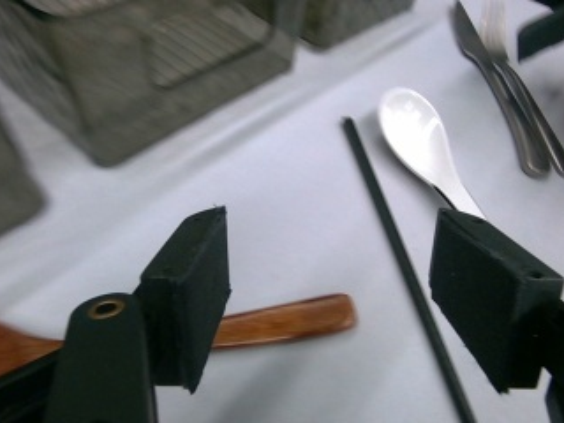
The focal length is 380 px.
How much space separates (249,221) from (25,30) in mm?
116

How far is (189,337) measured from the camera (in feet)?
0.235

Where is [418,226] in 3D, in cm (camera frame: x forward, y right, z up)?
(19.7, 7.2, -0.8)

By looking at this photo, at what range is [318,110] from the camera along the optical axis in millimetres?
243

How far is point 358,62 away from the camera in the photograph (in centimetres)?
28.3

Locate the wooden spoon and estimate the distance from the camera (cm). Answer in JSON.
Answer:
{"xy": [277, 321], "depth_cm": 15.2}

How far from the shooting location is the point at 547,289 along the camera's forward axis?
0.066 m

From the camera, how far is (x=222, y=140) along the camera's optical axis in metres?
0.216

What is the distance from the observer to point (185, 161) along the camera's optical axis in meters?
0.203

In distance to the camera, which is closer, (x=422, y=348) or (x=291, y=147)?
(x=422, y=348)

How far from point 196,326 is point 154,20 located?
13.5cm

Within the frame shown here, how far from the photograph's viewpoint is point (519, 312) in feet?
0.222

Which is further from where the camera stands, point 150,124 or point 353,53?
point 353,53

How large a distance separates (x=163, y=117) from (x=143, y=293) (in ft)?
0.480

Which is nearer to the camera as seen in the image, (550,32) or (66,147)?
(66,147)

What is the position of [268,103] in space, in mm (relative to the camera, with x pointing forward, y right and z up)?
(240, -8, 68)

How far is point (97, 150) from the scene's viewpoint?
0.601 ft

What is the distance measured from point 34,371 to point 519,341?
85 millimetres
